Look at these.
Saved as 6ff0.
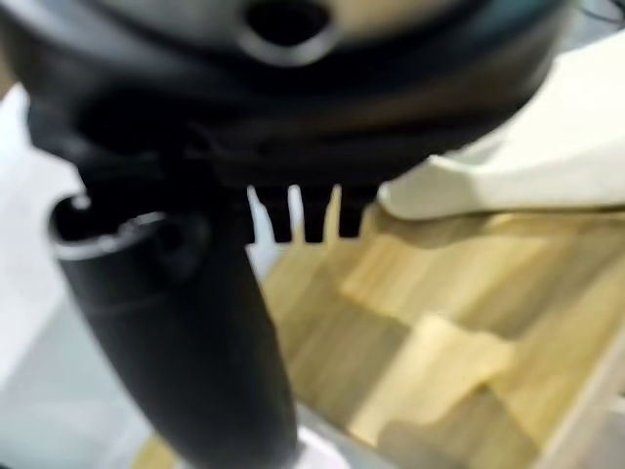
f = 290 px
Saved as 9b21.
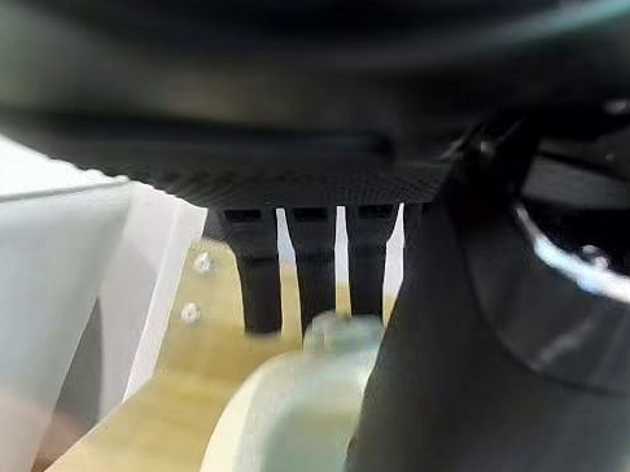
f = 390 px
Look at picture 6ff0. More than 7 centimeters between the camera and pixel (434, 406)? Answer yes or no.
yes
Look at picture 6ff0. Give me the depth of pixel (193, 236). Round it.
6 centimeters
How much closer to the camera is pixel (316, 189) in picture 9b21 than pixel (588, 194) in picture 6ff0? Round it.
7 centimeters
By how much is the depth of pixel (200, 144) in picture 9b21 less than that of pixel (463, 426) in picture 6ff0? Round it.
9 centimeters
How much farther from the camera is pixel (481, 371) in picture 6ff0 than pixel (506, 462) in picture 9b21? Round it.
10 centimeters
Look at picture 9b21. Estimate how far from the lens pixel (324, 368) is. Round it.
15 centimeters
